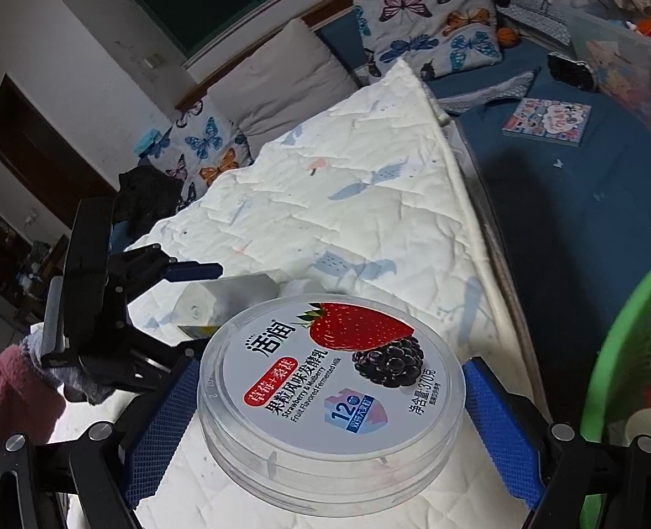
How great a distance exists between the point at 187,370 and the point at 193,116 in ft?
5.674

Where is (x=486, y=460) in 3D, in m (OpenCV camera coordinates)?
(0.081, 0.100, 0.139)

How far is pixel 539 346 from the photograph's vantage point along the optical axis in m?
0.417

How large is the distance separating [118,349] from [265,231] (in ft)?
0.747

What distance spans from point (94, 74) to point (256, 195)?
192.4cm

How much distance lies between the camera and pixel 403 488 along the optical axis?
0.271 feet

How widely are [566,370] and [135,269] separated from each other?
0.532 meters

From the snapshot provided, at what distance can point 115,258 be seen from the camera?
0.271 m

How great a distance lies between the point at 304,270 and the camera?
0.312 meters

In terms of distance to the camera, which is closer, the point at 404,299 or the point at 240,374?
the point at 240,374

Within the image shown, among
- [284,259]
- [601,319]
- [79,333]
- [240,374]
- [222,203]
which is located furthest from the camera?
[222,203]

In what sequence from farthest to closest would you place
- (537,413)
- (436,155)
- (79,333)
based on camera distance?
(436,155) → (79,333) → (537,413)

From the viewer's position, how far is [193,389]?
0.349ft

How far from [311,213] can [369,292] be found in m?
0.144

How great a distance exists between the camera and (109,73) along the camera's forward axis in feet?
4.818

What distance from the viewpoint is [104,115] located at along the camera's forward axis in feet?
5.468

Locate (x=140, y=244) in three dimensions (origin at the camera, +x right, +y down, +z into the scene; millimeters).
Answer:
(-423, -47, 698)

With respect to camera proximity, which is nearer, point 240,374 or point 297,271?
point 240,374

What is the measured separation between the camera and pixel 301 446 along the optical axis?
0.080 meters

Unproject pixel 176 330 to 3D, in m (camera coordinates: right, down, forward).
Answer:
(-0.182, 0.080, 0.383)

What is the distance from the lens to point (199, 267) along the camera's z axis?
0.992 ft

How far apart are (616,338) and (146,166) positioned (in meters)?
2.101

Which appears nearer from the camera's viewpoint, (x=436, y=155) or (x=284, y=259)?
(x=436, y=155)
